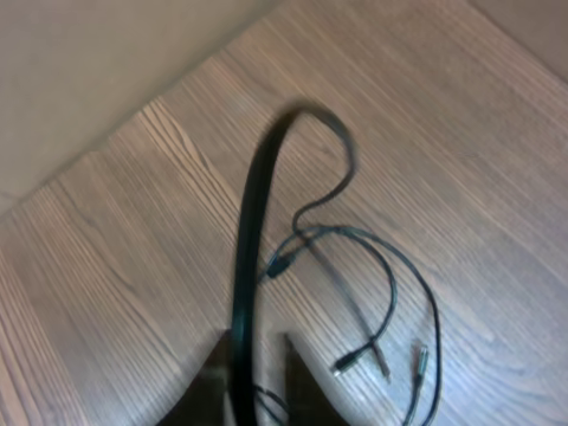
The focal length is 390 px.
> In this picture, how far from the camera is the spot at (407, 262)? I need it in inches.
17.1 inches
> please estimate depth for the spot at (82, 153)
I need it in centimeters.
49.6 centimeters
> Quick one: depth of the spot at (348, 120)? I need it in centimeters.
47.7 centimeters
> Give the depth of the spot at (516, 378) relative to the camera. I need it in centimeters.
40.3 centimeters
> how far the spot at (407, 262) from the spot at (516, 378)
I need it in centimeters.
15.4 centimeters
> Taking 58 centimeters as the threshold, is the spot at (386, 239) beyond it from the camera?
no
